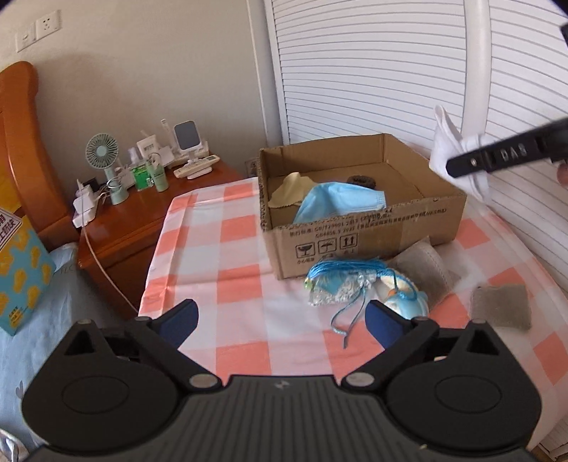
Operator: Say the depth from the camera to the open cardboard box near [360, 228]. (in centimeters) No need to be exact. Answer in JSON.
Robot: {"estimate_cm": 27}
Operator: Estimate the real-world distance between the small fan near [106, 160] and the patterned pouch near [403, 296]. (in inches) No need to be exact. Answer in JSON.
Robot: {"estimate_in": 30}
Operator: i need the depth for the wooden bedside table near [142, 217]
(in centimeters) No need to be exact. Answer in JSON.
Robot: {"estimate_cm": 58}
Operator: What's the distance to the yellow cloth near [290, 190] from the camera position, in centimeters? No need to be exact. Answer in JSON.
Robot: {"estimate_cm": 40}
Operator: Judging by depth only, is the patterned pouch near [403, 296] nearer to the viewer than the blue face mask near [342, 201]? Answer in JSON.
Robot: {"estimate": true}
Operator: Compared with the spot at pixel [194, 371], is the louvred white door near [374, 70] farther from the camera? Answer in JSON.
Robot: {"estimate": true}
